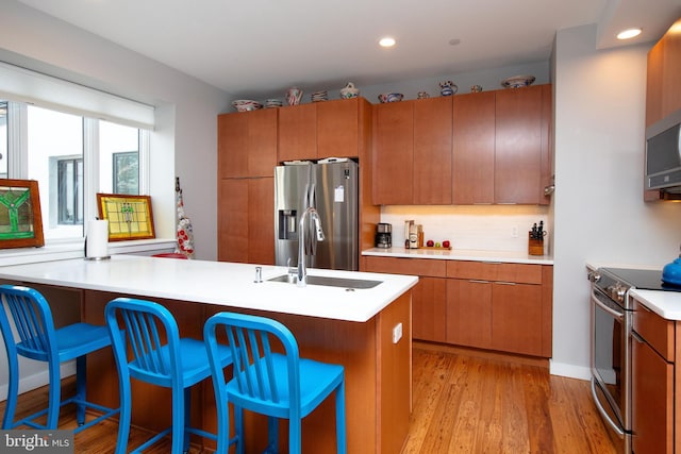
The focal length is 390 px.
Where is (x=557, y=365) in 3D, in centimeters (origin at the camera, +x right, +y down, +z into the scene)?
(167, 107, 299)

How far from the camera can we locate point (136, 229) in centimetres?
366

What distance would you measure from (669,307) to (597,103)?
1.93 m

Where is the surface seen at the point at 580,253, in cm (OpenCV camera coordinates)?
(180, 20, 290)

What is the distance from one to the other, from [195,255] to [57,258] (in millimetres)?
1359

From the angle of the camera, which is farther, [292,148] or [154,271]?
[292,148]

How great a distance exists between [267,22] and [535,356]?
10.9ft

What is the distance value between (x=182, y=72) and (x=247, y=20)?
52.5 inches

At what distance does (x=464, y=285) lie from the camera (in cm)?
332

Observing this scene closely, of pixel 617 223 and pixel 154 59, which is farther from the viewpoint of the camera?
pixel 154 59

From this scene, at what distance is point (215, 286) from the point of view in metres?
1.83

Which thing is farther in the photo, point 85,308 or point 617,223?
point 617,223

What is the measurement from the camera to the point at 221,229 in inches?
173

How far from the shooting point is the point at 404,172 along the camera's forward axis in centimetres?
381

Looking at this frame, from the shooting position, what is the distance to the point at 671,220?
2.67 meters

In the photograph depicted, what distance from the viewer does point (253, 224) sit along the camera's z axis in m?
4.22

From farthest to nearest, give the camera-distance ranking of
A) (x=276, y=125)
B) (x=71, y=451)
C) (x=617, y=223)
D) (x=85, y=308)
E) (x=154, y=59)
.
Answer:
(x=276, y=125)
(x=154, y=59)
(x=617, y=223)
(x=85, y=308)
(x=71, y=451)

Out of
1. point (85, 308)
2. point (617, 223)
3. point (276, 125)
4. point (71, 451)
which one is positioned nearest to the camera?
point (71, 451)

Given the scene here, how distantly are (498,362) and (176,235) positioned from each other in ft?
10.4

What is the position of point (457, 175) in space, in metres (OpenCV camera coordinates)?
(1.09, -0.48, 3.61)

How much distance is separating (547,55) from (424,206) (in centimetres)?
173

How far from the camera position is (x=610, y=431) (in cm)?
216

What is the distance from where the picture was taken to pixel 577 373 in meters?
2.92
